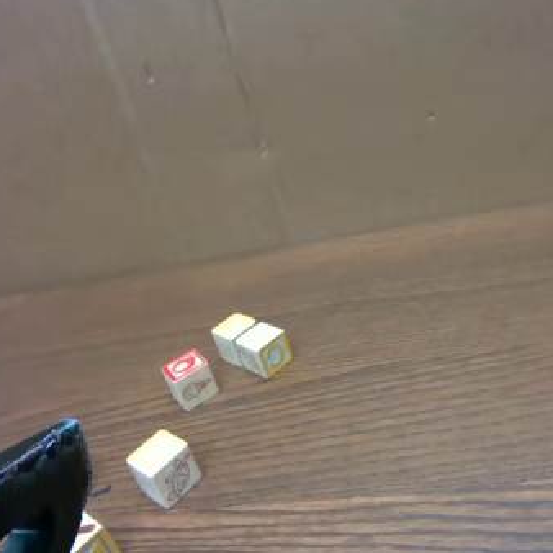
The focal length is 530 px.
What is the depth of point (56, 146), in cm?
62.6
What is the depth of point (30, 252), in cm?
69.9
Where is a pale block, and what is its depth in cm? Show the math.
Position in the image: (162, 465)
Endpoints: (145, 444), (185, 491)
Apparent size = sqrt((185 - 145)^2 + (491 - 444)^2) = 62 px
Physical size: about 3.9 cm
Depth = focal length * physical size / apparent size = 530 * 3.9 / 62 = 33.3 cm
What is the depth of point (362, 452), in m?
0.336
